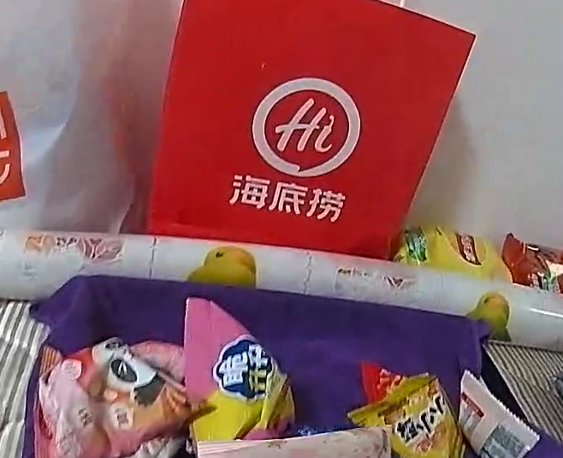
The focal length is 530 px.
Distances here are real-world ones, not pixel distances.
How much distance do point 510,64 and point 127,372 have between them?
490 mm

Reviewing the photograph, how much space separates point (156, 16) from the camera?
45.4cm

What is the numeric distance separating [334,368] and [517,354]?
0.225 meters

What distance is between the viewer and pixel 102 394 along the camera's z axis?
0.244 m

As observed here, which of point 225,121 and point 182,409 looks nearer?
point 182,409

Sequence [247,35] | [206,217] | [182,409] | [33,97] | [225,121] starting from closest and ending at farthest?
1. [182,409]
2. [33,97]
3. [247,35]
4. [225,121]
5. [206,217]

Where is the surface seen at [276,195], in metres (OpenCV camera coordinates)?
(-0.004, -0.029, 0.446)

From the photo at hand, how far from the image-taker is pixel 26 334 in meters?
0.361

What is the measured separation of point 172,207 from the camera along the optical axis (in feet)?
1.450

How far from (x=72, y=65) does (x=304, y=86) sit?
17.2 cm

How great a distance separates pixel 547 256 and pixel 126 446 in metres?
0.541

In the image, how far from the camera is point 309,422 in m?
0.335

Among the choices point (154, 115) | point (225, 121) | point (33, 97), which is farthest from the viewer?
point (154, 115)

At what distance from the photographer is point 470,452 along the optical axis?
13.06 inches

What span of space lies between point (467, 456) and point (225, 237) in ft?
0.884

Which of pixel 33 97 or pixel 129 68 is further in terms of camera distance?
pixel 129 68

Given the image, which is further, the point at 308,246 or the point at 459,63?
the point at 308,246

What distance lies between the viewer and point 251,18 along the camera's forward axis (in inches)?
14.56

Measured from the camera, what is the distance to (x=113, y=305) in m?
0.377

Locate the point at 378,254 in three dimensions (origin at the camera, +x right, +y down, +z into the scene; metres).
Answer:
(0.090, 0.023, 0.484)

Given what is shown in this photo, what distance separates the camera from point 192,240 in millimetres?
405

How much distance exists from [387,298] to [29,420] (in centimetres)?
29.9

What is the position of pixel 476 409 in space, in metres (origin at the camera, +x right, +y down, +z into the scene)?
(0.129, 0.115, 0.315)
